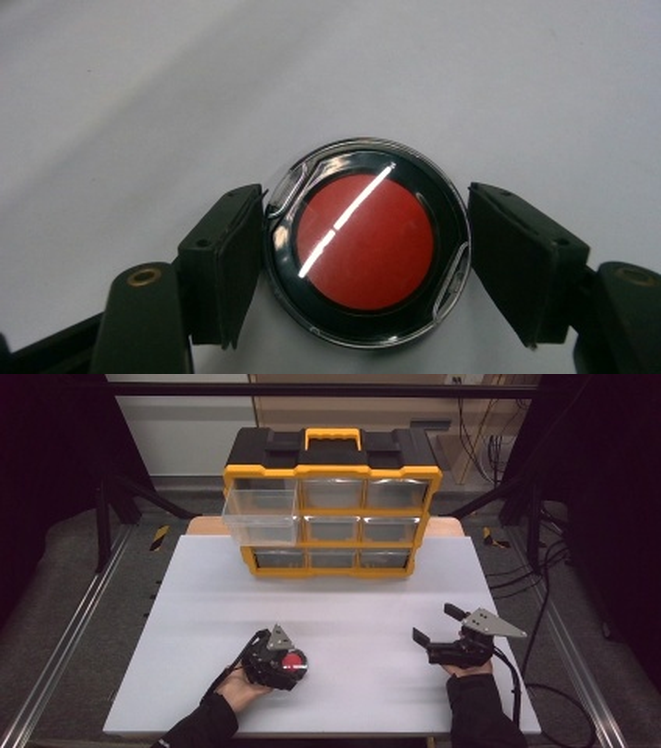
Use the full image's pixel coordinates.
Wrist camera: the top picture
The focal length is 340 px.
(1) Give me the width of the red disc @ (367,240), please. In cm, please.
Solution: About 3.4 cm
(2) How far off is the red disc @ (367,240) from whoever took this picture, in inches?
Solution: About 3.4 in
